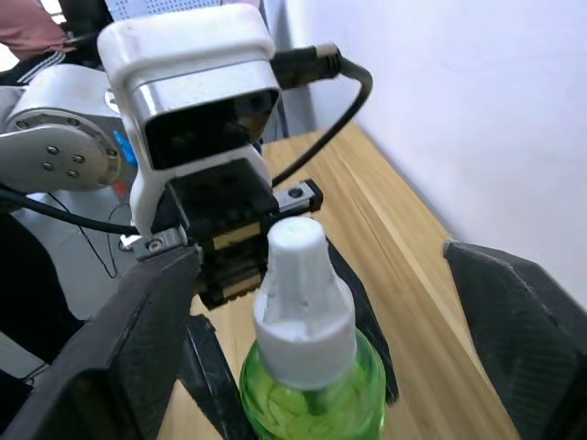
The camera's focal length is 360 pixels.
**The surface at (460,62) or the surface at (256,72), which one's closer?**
the surface at (256,72)

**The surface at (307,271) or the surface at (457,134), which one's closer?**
the surface at (307,271)

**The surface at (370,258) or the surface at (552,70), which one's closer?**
the surface at (552,70)

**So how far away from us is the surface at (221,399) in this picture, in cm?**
around 10.7cm

